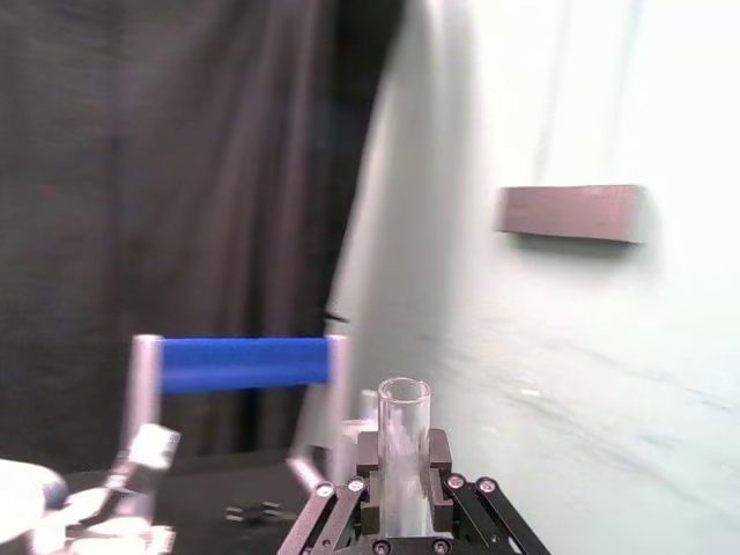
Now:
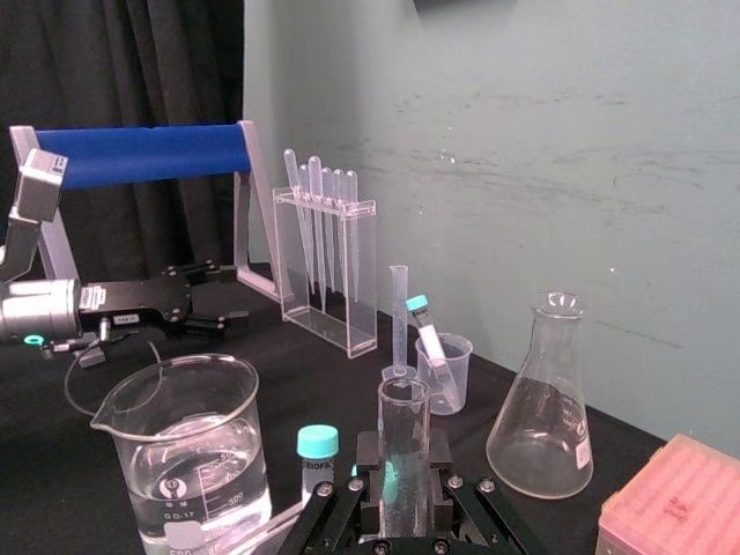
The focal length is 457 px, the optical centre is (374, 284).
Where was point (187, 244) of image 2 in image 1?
[257, 400]
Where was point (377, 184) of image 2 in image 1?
[452, 387]
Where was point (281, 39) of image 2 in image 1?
[386, 225]
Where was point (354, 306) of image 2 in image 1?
out of view
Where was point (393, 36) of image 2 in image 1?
[491, 259]
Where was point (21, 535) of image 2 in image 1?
out of view
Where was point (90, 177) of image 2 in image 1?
[190, 382]
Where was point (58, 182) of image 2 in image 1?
[160, 468]
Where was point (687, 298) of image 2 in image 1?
out of view
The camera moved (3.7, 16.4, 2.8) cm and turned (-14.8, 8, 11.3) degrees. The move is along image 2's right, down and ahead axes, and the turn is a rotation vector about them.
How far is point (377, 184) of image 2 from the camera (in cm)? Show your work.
Match in image 1: (452, 387)
Lens distortion: small
With the camera's turn undone = (452, 387) rotated by (14.8, -8, -11.3) degrees = (393, 257)
Disparity in y = 257 - 184 = 73 px
Pixels from centre = 257 - 284 = -27 px
Depth = (focal length * move down - pixels from centre * move ahead) / disparity = (457 * 16.4 - (-27) * 2.8) / 73 = (7494.8 - (-75.6)) / 73 = 7570.4 / 73 = 103.7 cm
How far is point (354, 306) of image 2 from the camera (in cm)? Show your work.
Match in image 1: out of view, so can't triangulate
Depth ≈ 55.6 cm
